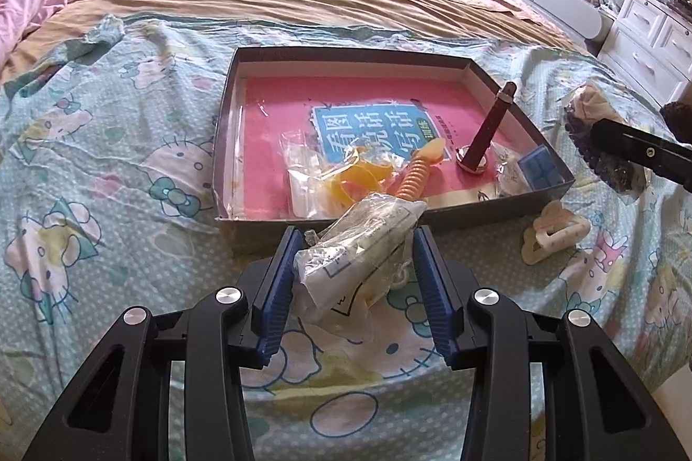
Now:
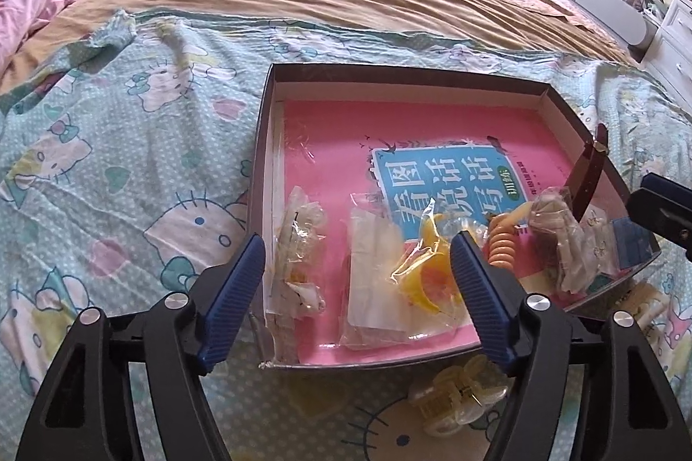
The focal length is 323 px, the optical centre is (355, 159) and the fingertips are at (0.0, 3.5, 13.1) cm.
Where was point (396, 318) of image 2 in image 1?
[326, 210]
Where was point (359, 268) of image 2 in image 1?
[294, 174]
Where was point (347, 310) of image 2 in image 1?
[291, 207]
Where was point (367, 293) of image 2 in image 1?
[301, 190]
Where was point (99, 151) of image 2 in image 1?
[99, 118]
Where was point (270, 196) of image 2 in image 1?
[232, 137]
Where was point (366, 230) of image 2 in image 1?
[301, 151]
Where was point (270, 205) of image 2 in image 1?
[232, 143]
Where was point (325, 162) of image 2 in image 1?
[275, 115]
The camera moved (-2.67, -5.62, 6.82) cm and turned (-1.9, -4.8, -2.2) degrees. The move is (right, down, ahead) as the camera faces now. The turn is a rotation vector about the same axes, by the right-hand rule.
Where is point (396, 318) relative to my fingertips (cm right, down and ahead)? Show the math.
In image 1: (326, 210)
Lens distortion: too large to triangulate
Depth by eye ~ 14.8 cm
Right of the camera ~ 2.1 cm
Down from the camera ~ 8.1 cm
From the fingertips = (right, down, depth) - fingertips = (2.1, 8.1, 14.8) - (0.0, 3.5, 13.1) = (2.1, 4.6, 1.7) cm
Between the fingers? no
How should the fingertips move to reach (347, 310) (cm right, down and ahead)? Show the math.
In image 1: (291, 207)
Lens distortion: too large to triangulate
Depth by eye ~ 14.8 cm
Right of the camera ~ -0.4 cm
Down from the camera ~ 7.5 cm
From the fingertips = (right, down, depth) - fingertips = (-0.4, 7.5, 14.8) - (0.0, 3.5, 13.1) = (-0.4, 4.0, 1.7) cm
Between the fingers? no
